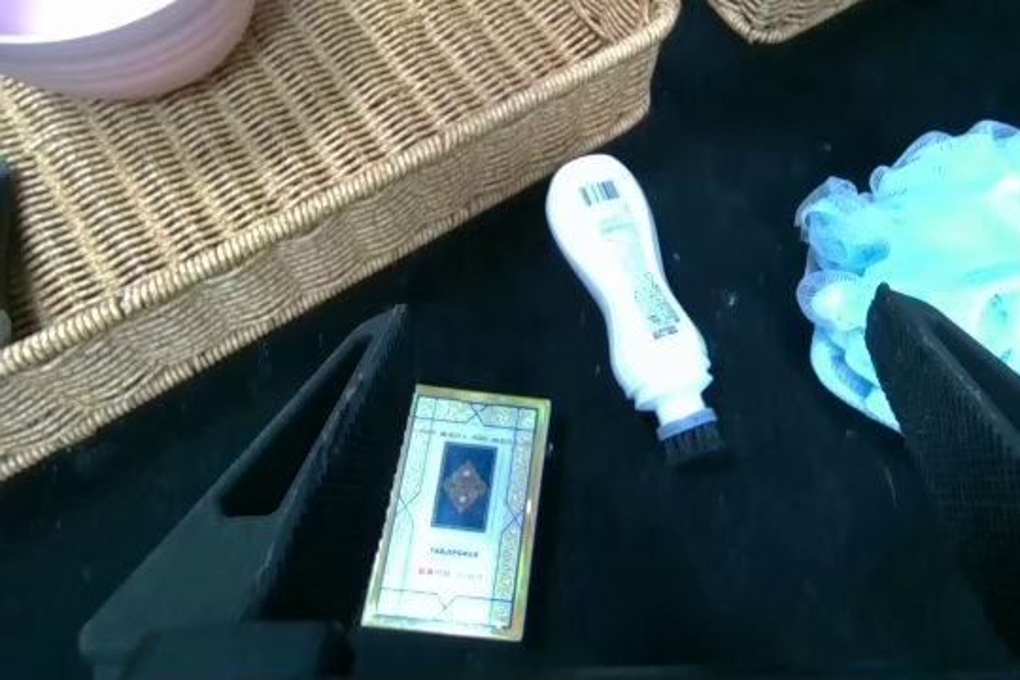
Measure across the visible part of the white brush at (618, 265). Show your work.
Actual span ~ 13.4 cm
Endpoints: (576, 161), (685, 429)
Span in the image = sqrt((685 - 576)**2 + (429 - 161)**2) = 289 px
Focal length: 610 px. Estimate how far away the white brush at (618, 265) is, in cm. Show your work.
Distance from the camera = focal length * actual span / span in the image = 610 * 13.4 / 289 = 28.3 cm
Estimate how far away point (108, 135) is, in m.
0.297
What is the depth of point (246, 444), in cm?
26.5
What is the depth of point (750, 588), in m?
0.262
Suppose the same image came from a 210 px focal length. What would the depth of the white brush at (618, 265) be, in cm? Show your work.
Distance from the camera = focal length * actual span / span in the image = 210 * 13.4 / 289 = 9.7 cm
